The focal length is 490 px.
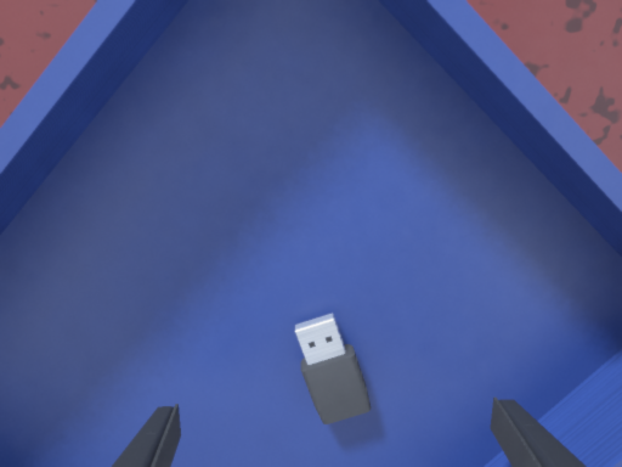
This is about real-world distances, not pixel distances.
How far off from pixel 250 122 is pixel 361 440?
107 millimetres

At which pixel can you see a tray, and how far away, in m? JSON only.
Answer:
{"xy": [289, 215], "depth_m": 0.141}

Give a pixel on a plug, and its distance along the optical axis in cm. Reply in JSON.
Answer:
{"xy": [332, 371], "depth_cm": 14.6}

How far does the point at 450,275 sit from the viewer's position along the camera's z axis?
147 mm

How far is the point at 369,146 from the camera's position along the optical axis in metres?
0.137

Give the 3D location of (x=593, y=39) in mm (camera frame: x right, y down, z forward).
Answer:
(77, -53, 134)

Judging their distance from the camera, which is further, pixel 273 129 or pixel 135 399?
pixel 135 399

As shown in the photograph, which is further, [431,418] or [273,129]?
[431,418]

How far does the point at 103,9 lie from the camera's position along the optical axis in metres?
0.100

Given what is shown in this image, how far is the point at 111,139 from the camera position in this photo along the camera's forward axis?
13.4 cm

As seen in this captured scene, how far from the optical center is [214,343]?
151 mm

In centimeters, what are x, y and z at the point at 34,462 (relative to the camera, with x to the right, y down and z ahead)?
(-9.0, 7.5, 16.0)

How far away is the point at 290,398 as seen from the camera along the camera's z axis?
0.514 feet

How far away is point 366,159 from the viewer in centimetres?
13.8

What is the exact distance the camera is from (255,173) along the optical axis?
13.8 centimetres

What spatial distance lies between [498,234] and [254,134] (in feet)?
0.250

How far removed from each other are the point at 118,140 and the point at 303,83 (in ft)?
0.173

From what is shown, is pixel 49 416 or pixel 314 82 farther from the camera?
pixel 49 416

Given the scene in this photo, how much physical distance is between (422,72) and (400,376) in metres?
0.092
